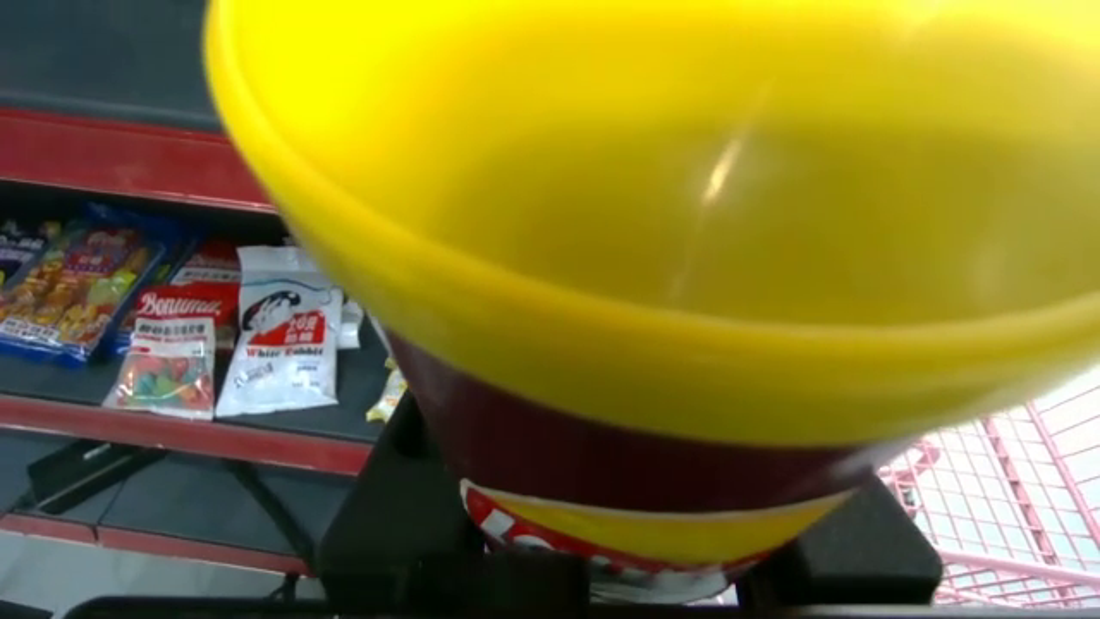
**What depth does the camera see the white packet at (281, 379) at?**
roughly 65.9 centimetres

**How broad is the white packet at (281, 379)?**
roughly 11.6 centimetres

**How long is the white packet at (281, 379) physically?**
roughly 20.7 centimetres

